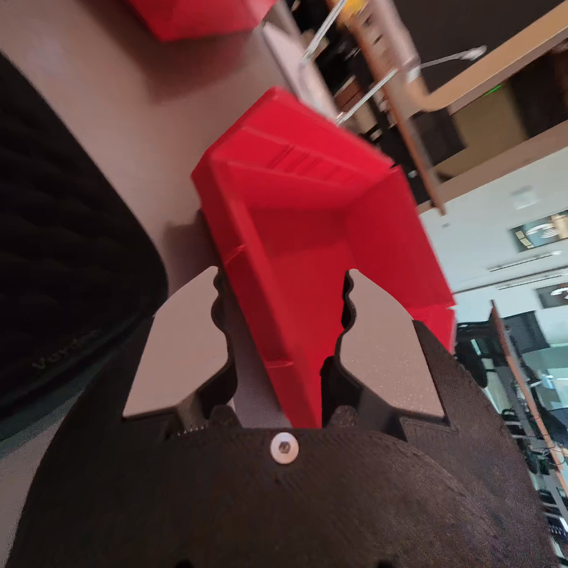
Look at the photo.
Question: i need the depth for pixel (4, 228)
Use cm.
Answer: About 9.6 cm

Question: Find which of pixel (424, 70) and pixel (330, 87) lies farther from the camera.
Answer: Pixel (330, 87)

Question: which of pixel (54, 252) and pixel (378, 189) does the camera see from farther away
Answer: Pixel (378, 189)

